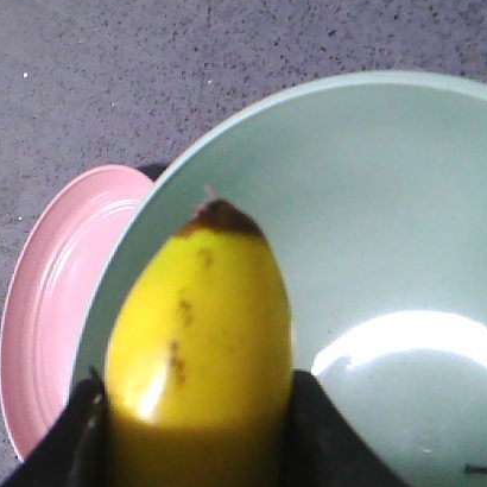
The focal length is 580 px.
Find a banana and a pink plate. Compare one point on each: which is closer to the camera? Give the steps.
Banana: at (198, 360), depth ≈ 8.8 cm
Pink plate: at (73, 240), depth ≈ 41.9 cm
Depths: 8.8 < 41.9
Answer: banana
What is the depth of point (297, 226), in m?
0.212
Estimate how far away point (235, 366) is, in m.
0.088
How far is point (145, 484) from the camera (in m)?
0.077
